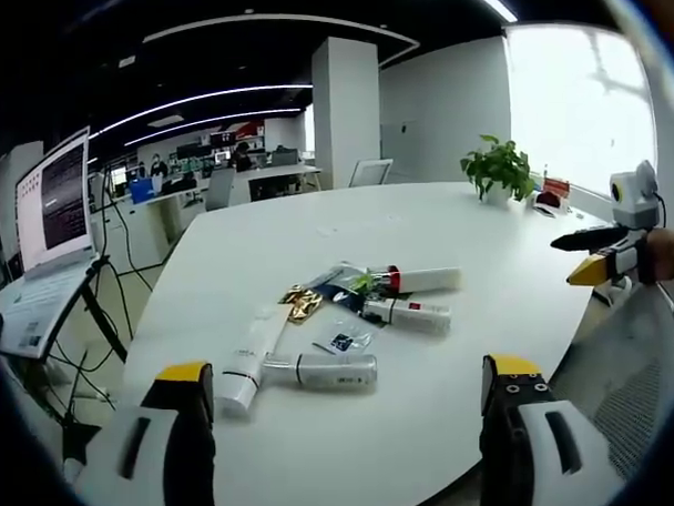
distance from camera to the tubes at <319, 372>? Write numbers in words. two hundred twenty-two millimetres
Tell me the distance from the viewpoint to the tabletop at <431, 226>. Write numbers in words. six hundred sixty-two millimetres
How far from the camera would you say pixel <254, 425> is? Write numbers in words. one hundred eighty-one millimetres
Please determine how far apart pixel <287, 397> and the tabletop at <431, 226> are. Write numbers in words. six hundred eight millimetres
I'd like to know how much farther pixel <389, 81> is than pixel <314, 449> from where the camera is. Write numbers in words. two thousand nine hundred sixty-nine millimetres
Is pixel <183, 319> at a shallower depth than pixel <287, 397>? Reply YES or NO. NO
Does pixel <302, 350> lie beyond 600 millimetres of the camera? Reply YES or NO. NO
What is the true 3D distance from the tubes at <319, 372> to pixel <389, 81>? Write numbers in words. four thousand two hundred ninety-three millimetres
